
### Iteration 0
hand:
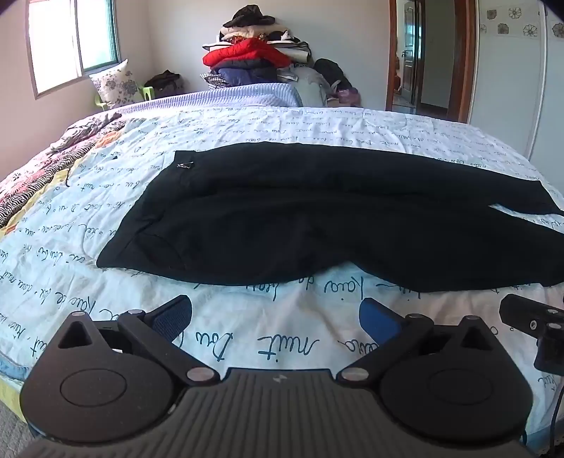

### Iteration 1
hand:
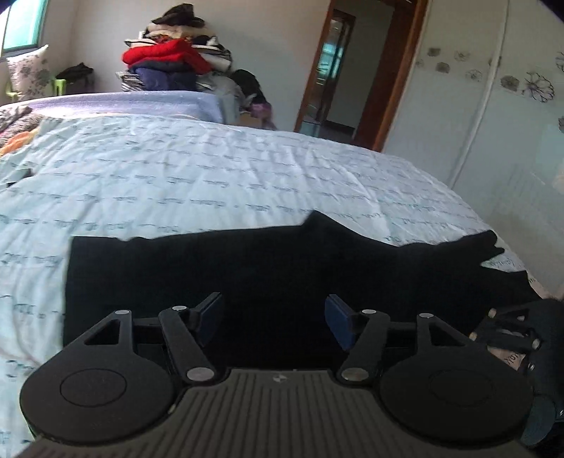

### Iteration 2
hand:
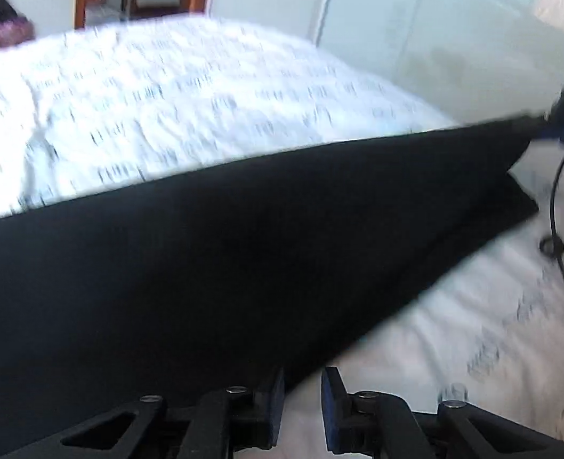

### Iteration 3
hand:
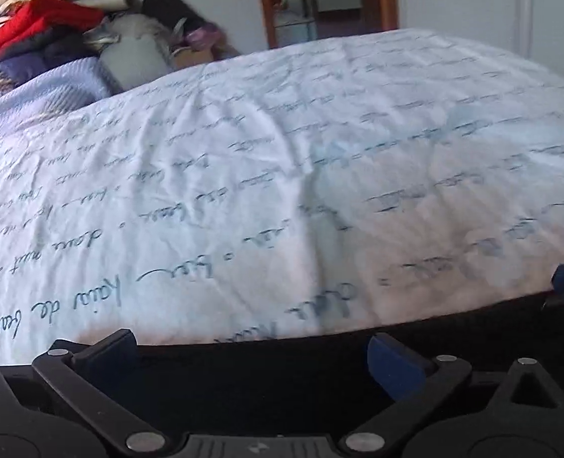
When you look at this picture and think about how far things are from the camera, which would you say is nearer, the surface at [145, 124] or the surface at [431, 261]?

the surface at [431, 261]

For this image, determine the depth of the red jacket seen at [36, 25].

1.27 metres

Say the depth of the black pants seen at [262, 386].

0.15 metres

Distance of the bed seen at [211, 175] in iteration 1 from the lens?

0.44 metres

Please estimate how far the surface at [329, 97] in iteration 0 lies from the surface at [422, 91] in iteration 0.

2.47 metres

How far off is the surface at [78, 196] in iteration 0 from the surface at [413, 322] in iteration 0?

0.57 metres

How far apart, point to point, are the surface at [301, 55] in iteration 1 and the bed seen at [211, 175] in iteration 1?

2.45 metres

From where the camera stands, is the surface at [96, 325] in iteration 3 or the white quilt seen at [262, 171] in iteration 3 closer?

the surface at [96, 325] in iteration 3

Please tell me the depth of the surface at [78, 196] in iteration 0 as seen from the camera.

0.41 metres

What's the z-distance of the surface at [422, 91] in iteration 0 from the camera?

3.32 metres

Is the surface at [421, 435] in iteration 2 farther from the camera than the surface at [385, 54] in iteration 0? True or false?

false

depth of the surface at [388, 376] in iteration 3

0.11 metres

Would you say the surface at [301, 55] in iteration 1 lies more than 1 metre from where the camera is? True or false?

true

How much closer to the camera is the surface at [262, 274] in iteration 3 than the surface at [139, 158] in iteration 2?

0.07 metres

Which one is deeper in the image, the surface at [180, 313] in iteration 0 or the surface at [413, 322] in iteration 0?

the surface at [180, 313] in iteration 0

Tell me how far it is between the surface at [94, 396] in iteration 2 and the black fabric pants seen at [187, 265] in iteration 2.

0.08 metres

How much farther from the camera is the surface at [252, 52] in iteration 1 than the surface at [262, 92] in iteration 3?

1.65 metres

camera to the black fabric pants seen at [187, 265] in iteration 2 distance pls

0.20 metres

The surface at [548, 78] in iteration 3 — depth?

0.39 metres

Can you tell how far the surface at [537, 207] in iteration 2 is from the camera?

0.33 metres

